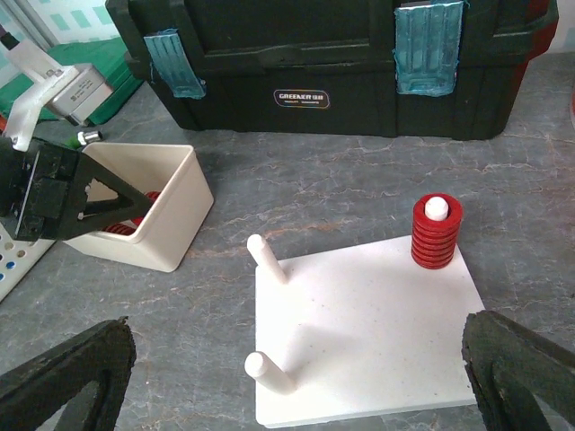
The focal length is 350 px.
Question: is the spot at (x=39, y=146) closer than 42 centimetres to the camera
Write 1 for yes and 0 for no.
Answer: 1

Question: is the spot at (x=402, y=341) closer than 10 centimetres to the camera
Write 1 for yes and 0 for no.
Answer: 0

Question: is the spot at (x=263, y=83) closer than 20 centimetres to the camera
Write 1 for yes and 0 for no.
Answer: 0

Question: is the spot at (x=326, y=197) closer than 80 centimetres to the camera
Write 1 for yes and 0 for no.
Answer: 1

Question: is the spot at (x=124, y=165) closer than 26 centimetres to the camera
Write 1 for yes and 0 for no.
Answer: 0

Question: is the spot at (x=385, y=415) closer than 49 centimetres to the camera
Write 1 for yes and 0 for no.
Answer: 1

